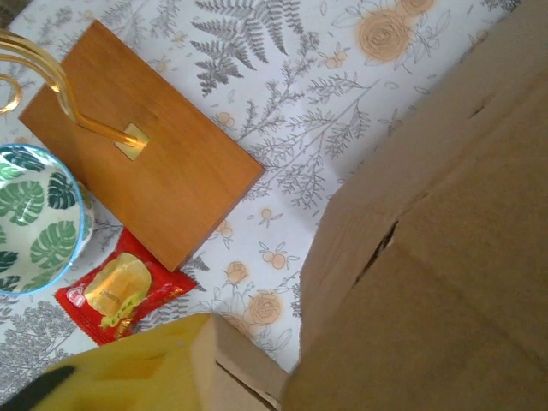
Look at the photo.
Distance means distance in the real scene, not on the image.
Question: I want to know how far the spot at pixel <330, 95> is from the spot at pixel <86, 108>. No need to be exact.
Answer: 22 cm

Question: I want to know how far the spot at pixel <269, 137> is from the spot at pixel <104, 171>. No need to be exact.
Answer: 15 cm

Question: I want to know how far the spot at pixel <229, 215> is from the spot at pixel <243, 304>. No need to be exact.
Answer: 8 cm

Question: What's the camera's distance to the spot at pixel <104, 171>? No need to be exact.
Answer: 30 cm

